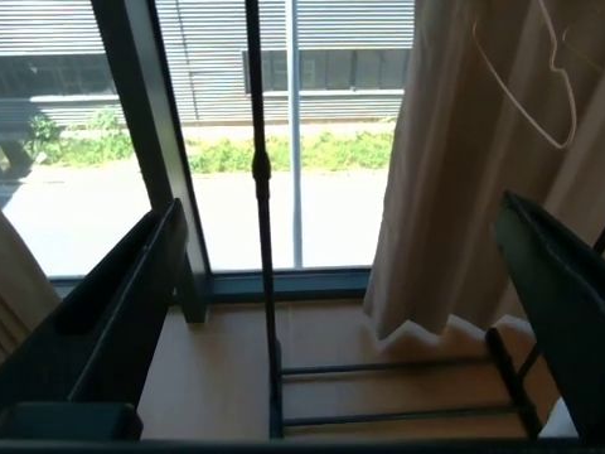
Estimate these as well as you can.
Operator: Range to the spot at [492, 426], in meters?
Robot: approx. 1.16 meters
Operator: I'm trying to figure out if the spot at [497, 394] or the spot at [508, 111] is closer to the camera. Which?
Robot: the spot at [508, 111]
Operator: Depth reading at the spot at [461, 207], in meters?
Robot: approx. 1.09 meters
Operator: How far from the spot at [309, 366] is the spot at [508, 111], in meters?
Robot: approx. 0.92 meters
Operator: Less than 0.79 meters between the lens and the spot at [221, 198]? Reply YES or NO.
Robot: NO
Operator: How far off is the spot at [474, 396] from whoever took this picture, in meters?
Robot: approx. 1.23 meters
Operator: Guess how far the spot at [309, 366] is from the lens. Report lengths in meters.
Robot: approx. 1.31 meters
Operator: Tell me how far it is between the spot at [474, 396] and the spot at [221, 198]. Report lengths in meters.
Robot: approx. 1.00 meters
